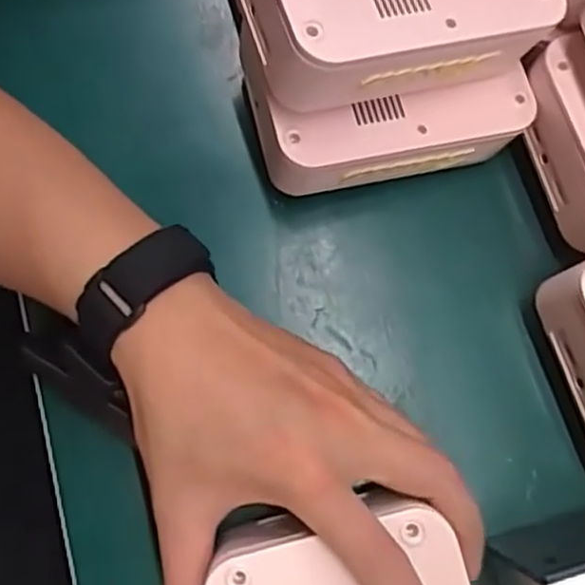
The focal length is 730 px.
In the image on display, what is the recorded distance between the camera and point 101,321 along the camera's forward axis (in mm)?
304

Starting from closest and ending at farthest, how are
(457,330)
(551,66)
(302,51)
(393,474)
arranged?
(302,51), (393,474), (551,66), (457,330)

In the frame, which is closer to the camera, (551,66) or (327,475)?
(327,475)

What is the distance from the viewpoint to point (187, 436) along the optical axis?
29.4 cm

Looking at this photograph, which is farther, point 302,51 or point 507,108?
point 507,108

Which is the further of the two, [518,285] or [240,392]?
[518,285]

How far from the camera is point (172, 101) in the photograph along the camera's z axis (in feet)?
1.330

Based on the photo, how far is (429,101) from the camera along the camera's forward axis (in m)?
0.337

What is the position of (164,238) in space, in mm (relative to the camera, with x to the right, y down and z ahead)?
(-56, -24, 313)

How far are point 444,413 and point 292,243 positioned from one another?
0.364 feet

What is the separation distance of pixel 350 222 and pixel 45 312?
0.517 feet

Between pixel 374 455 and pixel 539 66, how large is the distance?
0.195m

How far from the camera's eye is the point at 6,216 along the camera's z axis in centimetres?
30.8

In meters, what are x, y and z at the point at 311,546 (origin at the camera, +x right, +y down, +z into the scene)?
(0.006, 0.093, 0.291)

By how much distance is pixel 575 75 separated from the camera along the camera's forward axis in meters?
0.332

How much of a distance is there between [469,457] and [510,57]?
0.618 ft

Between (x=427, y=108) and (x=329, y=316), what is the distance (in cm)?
11.3

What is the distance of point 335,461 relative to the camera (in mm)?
287

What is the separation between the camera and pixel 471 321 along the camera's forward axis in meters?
0.377

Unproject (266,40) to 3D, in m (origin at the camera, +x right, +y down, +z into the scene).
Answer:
(-0.011, -0.107, 0.296)

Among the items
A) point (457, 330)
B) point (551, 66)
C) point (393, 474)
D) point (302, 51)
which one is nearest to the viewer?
point (302, 51)

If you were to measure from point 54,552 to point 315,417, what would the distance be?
0.277 m

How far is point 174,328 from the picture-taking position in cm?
29.8
